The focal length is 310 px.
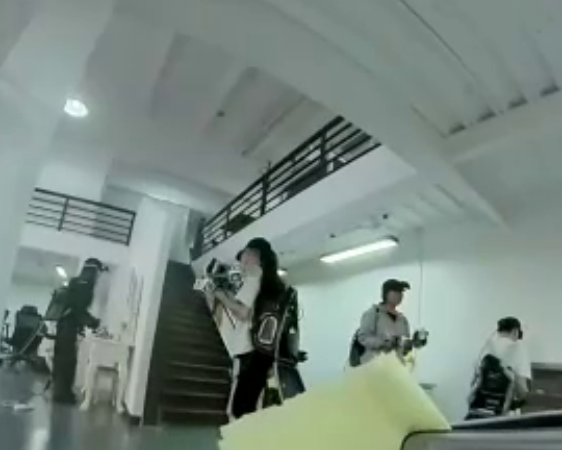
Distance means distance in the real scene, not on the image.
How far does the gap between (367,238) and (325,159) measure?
121.8cm

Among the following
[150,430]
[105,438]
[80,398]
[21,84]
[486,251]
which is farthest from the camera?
[486,251]

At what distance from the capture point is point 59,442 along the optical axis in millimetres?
1701

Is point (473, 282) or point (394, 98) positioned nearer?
point (394, 98)

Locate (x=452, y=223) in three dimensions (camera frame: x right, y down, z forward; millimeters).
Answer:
(2098, -95, 3780)

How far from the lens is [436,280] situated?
3.665 metres

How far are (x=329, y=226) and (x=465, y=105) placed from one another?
219.0cm

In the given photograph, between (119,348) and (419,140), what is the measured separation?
135.06 inches

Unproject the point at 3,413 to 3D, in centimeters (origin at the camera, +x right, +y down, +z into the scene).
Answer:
(-257.8, 156.0, 186.6)

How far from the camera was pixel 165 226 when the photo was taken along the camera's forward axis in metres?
3.313

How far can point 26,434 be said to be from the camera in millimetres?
1656

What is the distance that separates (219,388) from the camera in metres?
3.379

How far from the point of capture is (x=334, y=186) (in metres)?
3.658

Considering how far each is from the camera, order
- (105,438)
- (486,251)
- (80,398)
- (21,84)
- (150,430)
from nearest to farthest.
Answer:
(21,84) → (105,438) → (150,430) → (80,398) → (486,251)

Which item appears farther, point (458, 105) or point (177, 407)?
point (177, 407)

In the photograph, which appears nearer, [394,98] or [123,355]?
[394,98]

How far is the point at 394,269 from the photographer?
162.81 inches

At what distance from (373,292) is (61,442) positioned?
4.006 metres

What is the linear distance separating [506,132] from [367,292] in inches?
106.04

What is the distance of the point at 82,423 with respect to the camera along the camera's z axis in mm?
2164

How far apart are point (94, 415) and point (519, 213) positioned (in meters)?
5.049

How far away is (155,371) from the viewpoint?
2.634 meters

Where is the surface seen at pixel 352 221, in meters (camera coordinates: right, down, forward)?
(0.871, -0.053, 3.922)
